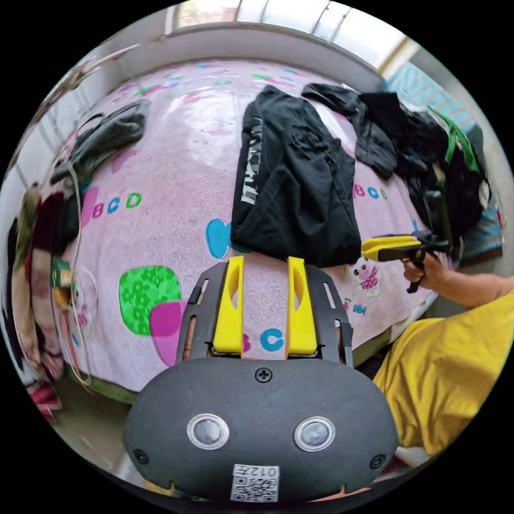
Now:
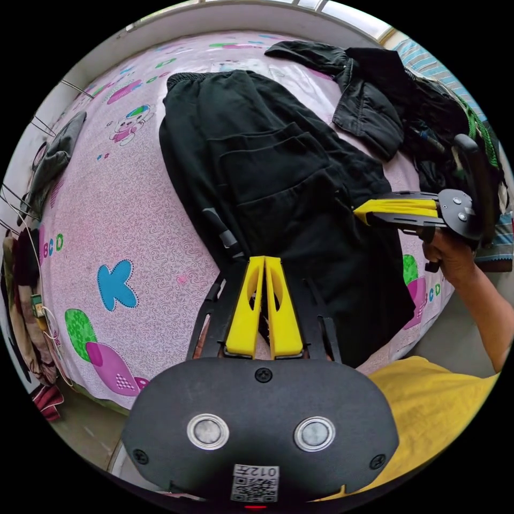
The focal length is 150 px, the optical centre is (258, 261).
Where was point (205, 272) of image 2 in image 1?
hidden
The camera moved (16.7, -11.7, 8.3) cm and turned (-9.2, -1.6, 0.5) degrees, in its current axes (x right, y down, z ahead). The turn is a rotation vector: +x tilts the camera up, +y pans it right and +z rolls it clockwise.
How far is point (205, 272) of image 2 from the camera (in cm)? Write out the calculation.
In image 1: hidden, so can't triangulate
Depth ≈ 17.5 cm
